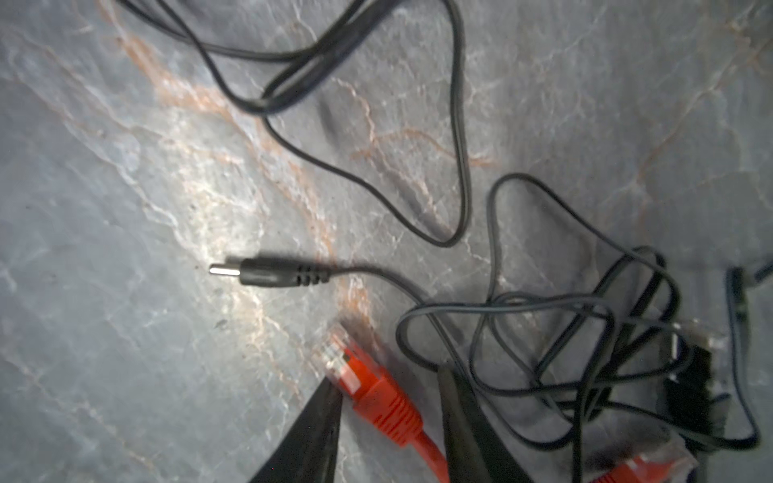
Input: Which is it in the photo: is the orange plug @ (363,379) up or down from the black plug @ (261,272)?
Output: down
Input: what sideways direction should the black plug @ (261,272) move in to be centred in the image horizontally?
Output: right
